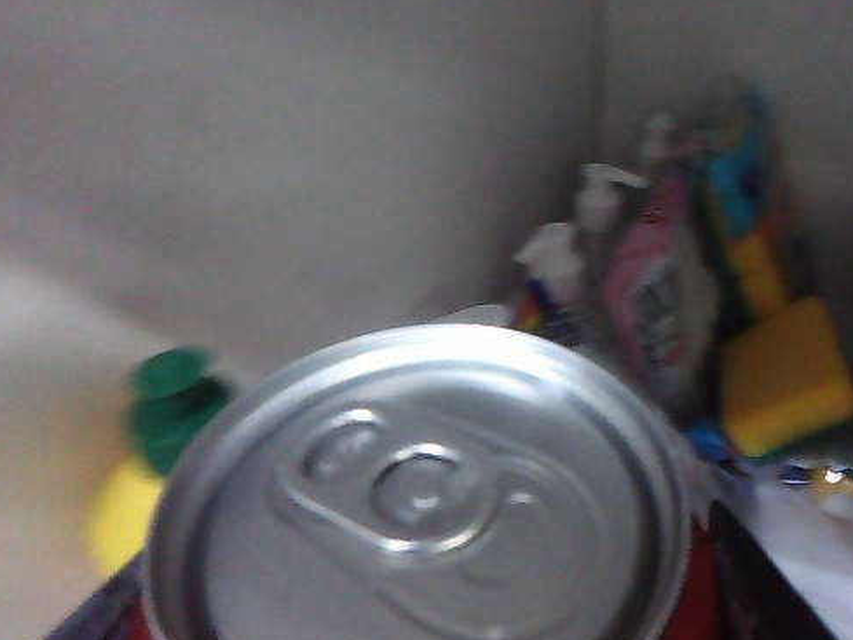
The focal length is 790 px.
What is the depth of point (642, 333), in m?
0.366
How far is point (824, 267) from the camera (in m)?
0.487
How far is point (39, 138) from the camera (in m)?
0.190
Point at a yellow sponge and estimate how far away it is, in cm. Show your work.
Pixel: (787, 388)
Endpoints: (720, 406), (840, 352)
Size in pixels = sqrt((840 - 720)^2 + (406 - 352)^2) = 132 px
Actual size ≈ 6.0 cm
Depth = focal length * actual size / size in pixels = 790 * 6.0 / 132 = 35.9 cm
